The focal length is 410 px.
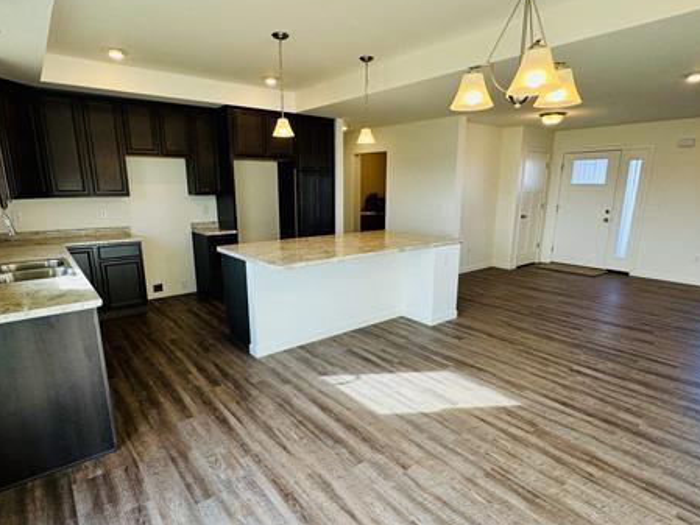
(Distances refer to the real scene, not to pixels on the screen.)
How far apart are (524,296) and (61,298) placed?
5.13 meters

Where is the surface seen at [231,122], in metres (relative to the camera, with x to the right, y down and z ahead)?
(-1.44, -1.68, 4.98)

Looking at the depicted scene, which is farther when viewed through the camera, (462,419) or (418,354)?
(418,354)

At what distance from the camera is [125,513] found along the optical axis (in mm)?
1820

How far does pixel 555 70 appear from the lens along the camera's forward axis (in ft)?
6.38

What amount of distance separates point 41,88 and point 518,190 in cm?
671

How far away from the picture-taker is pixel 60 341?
6.68 ft

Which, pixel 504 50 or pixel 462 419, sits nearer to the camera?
pixel 462 419

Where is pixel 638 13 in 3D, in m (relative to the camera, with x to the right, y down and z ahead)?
(1.76, -1.52, 2.58)

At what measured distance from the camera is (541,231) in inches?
309

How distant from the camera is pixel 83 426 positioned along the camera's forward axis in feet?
7.01

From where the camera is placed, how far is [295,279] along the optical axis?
3659mm

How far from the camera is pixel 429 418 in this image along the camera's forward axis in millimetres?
2609

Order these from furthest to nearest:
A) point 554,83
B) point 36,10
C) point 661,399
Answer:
point 661,399, point 36,10, point 554,83

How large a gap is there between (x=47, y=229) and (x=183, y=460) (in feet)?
11.8

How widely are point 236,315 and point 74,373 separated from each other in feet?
5.55

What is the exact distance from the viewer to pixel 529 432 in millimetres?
2460

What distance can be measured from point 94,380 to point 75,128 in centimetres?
331

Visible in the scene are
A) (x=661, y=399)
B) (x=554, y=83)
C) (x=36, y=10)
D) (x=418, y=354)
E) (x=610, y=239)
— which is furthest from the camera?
(x=610, y=239)

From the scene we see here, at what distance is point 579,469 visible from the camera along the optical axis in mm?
2138

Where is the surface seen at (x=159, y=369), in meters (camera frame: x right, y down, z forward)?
(-1.54, 0.88, 3.23)

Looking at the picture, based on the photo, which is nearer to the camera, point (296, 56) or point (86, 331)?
point (86, 331)

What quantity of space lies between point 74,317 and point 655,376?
13.2 feet
